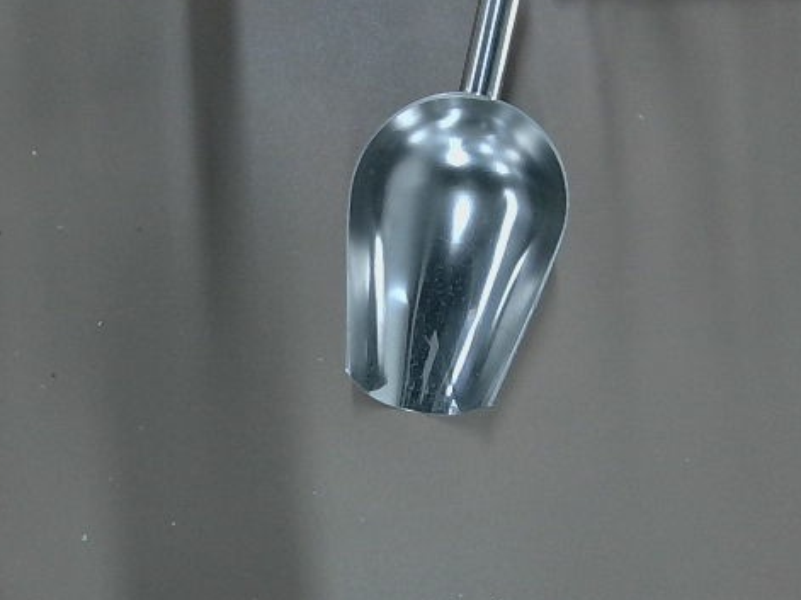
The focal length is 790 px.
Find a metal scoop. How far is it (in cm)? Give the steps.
Pixel: (458, 274)
Edges: (364, 150), (560, 161)
Span in pixels = √((560 − 364)² + (161 − 150)²) = 196 px
Real span ≈ 8.6 cm
Distance from the camera = focal length × real span ÷ span in pixels = 790 × 8.6 ÷ 196 = 34.7 cm
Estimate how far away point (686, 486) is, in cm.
37.5
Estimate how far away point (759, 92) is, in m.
0.39
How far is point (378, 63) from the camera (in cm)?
39.0
